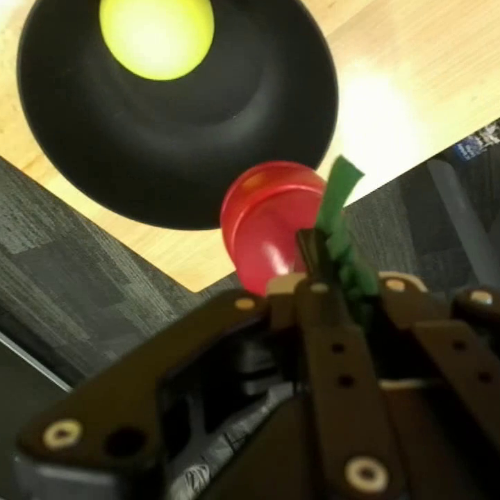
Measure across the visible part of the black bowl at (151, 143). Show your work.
Real size ≈ 17.0 cm
Opposite edges: (25, 114), (336, 114)
Apparent size = 336 - 25 = 311 px
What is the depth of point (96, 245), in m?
1.40
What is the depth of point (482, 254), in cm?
94.6
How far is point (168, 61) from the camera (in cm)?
26.3
